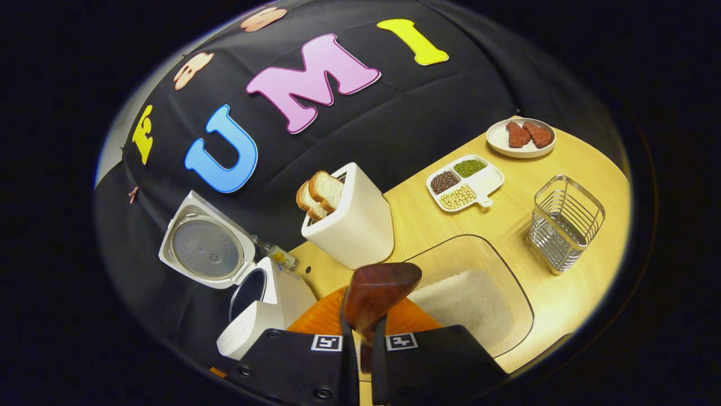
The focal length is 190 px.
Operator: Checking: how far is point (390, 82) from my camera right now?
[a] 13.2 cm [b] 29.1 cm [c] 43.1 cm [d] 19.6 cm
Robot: [c] 43.1 cm
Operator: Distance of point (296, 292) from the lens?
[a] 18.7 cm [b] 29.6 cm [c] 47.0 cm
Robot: [b] 29.6 cm
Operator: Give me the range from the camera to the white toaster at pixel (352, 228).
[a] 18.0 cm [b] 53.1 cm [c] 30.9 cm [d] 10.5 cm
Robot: [c] 30.9 cm
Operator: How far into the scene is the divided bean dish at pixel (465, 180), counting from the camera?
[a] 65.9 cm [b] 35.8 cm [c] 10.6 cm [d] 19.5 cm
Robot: [b] 35.8 cm
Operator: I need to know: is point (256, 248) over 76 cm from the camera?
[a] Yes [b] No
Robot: [b] No
